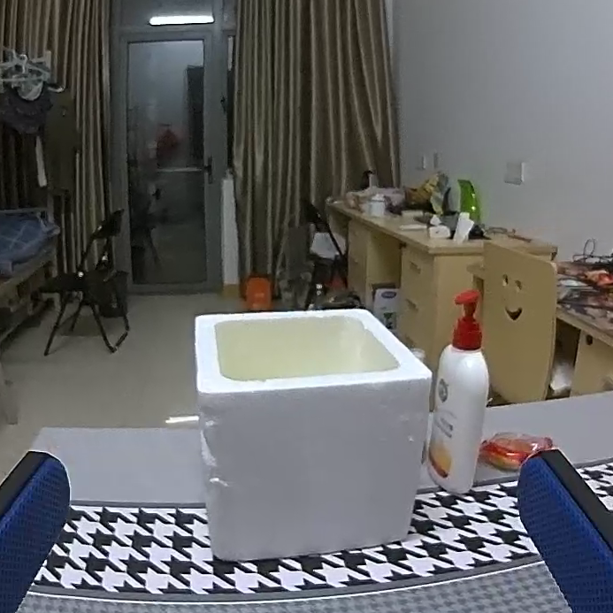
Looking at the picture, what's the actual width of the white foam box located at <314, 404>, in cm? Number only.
16.7
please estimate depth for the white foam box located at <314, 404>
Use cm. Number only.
38.0
